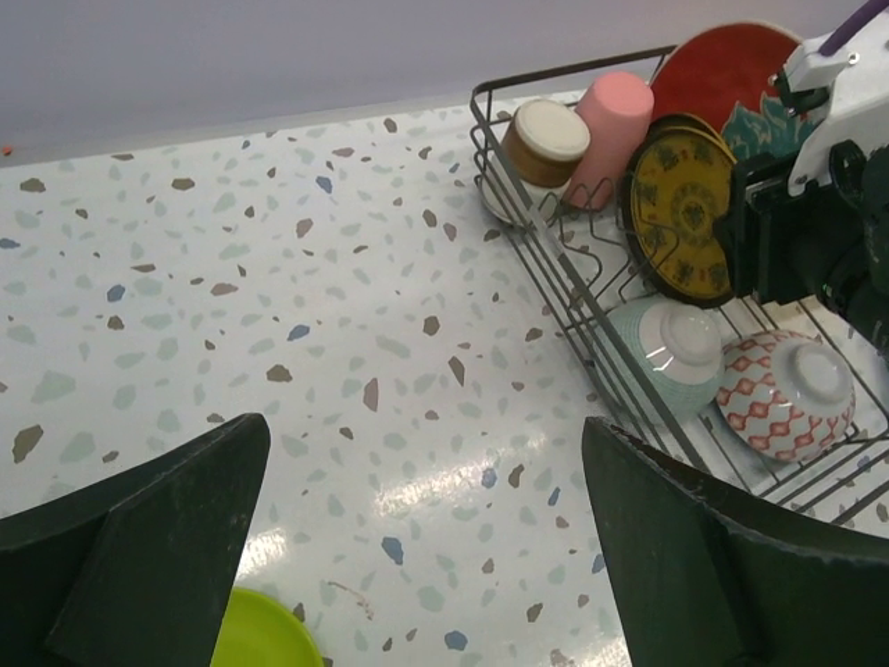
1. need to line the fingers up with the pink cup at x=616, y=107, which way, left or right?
right
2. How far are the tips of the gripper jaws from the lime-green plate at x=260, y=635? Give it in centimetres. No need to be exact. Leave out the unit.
28
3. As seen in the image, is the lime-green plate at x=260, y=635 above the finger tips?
no
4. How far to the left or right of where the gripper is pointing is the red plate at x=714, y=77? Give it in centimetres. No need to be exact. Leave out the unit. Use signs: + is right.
22
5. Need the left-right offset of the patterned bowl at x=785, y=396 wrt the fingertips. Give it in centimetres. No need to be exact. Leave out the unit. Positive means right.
27
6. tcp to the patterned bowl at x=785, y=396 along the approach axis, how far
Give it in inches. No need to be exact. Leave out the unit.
6
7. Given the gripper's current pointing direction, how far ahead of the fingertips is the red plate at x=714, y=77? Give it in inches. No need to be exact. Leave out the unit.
15
